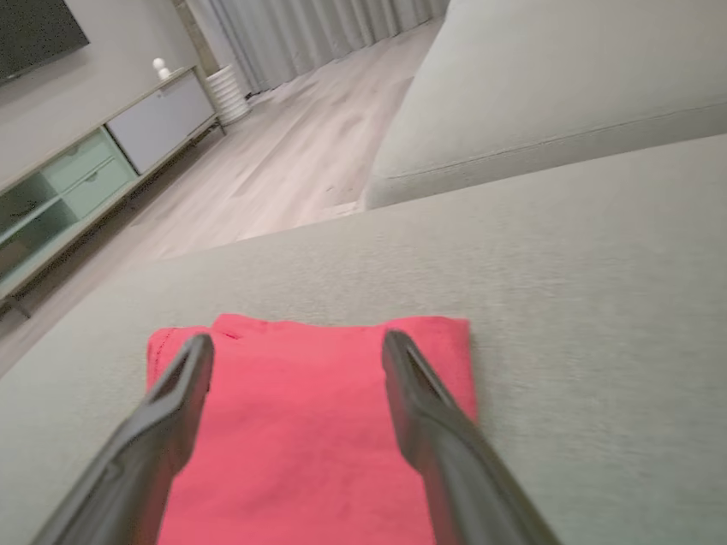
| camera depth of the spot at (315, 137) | 209.4 centimetres |
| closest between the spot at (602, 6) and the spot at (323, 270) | the spot at (323, 270) |
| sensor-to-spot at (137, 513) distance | 5.6 centimetres |
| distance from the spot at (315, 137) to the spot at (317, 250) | 181.1 centimetres |
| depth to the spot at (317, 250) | 40.8 centimetres |
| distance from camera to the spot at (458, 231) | 34.5 centimetres |
